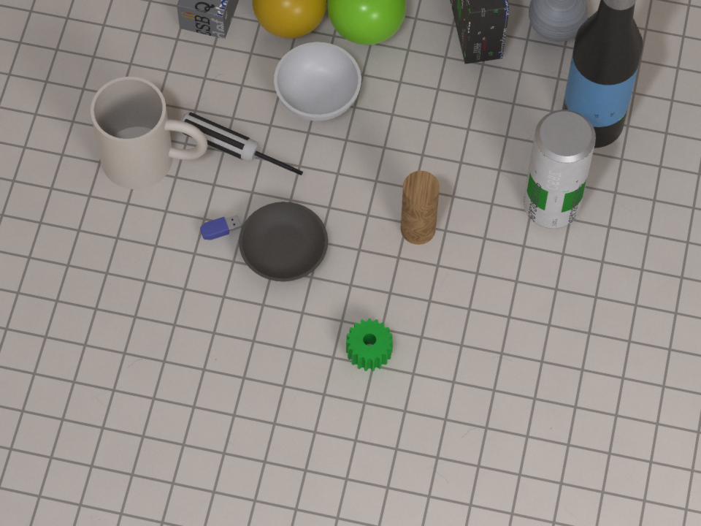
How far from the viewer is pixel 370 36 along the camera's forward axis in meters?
1.98

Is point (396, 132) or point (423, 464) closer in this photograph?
point (423, 464)

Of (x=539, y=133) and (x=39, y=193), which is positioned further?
(x=39, y=193)

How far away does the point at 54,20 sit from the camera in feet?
6.67

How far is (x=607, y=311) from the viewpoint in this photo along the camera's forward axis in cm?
189.9

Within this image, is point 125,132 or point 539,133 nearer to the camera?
point 539,133

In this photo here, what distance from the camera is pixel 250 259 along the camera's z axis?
6.258 ft

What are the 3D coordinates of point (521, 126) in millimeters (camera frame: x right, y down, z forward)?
(161, -129, 1983)

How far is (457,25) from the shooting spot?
2020 mm

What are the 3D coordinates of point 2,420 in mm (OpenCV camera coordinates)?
(-307, 139, 1850)

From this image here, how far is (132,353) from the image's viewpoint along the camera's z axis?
73.97 inches

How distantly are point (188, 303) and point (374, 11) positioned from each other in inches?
12.87

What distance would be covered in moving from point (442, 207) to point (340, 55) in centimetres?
17.9

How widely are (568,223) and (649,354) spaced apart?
0.476 feet

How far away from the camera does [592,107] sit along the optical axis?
1908 millimetres

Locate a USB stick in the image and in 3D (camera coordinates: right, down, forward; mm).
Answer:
(220, 227), at (-119, -32, 1923)

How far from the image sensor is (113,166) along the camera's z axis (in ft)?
6.31

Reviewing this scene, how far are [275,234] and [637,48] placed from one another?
369mm

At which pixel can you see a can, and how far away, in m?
(558, 168), 1.829 m
